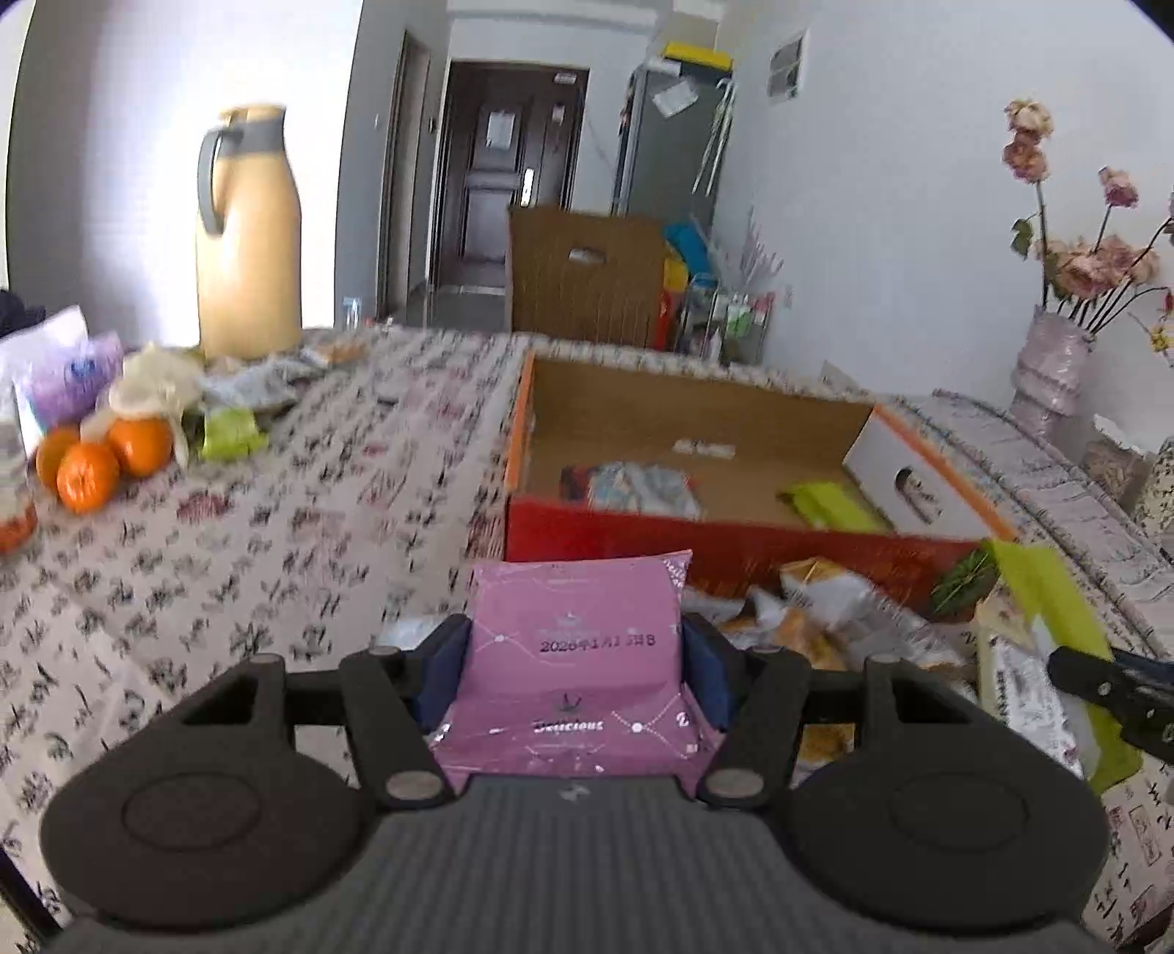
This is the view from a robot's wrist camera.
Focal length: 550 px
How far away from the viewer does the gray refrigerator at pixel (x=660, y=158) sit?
about 2.624 m
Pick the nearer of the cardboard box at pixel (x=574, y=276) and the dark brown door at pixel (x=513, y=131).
the cardboard box
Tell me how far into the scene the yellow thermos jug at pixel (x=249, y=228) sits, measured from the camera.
about 0.478 m
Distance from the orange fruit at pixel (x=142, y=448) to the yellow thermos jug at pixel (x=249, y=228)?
about 0.311 m
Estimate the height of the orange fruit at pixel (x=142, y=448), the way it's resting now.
about 0.044 m
